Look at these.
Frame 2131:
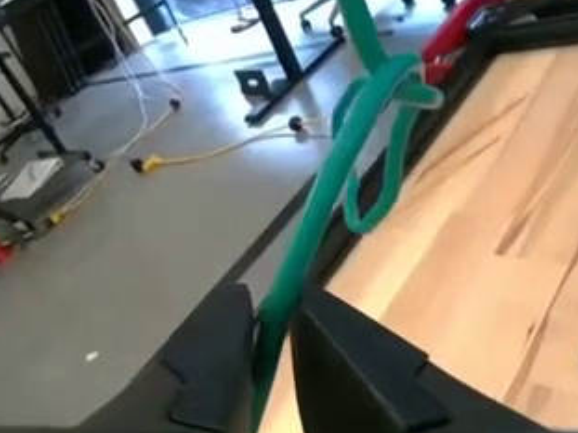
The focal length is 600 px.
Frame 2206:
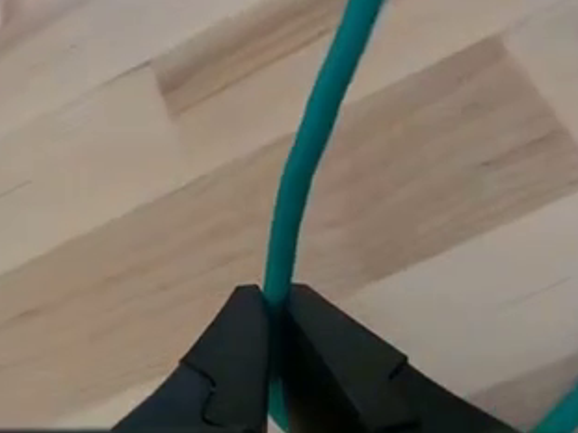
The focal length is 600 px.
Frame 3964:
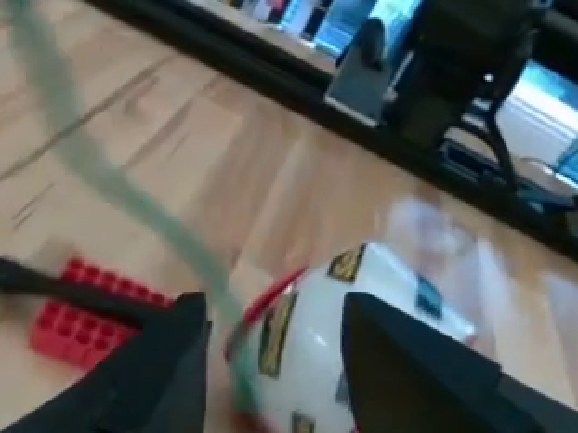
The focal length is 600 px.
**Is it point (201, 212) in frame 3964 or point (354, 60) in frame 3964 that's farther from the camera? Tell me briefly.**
Point (354, 60) in frame 3964 is further.

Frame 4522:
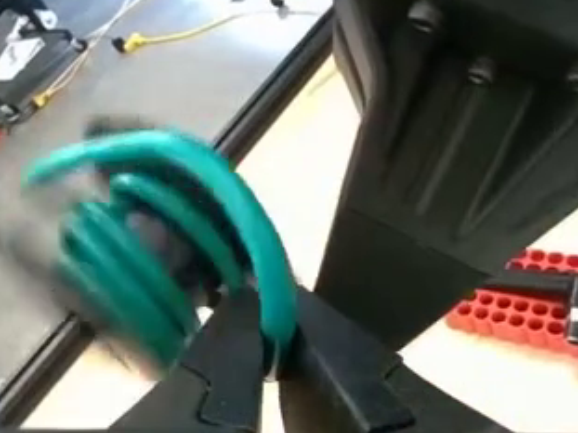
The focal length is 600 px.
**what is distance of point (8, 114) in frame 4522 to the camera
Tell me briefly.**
The camera is 9.5 ft from point (8, 114) in frame 4522.

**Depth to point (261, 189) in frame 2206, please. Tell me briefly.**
It's roughly 0.5 ft from the lens.

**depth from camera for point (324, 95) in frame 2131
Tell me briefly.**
Estimated at 9.4 ft.

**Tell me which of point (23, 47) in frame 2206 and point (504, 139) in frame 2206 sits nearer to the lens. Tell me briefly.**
Point (504, 139) in frame 2206 is closest.

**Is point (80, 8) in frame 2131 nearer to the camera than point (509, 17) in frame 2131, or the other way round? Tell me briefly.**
I'd say point (509, 17) in frame 2131.

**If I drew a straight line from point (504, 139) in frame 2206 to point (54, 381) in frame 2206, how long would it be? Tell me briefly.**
About 0.4 ft, straight-line.

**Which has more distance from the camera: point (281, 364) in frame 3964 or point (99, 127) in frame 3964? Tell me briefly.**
That's point (99, 127) in frame 3964.

